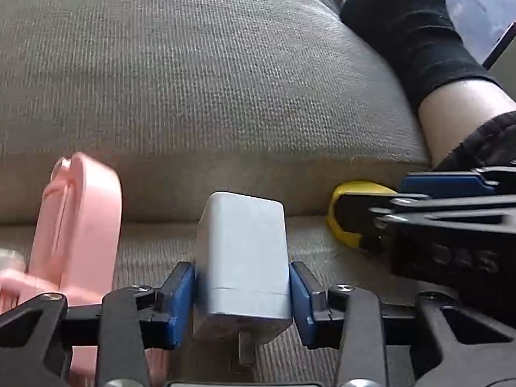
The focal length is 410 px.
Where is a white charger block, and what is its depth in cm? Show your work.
Location: (240, 252)
Opposite edges: (242, 332), (243, 195)
Span in the image = √((243 - 242)² + (332 - 195)²) = 137 px
Physical span ≈ 4.9 cm
Distance = focal length · physical span / span in the image = 410 · 4.9 / 137 = 14.7 cm
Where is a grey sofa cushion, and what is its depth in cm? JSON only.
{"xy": [140, 14], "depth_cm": 23.7}
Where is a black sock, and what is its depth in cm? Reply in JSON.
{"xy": [403, 16], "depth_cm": 30.1}
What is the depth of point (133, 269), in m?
0.164
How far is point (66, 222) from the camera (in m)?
0.130
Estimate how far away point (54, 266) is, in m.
0.124
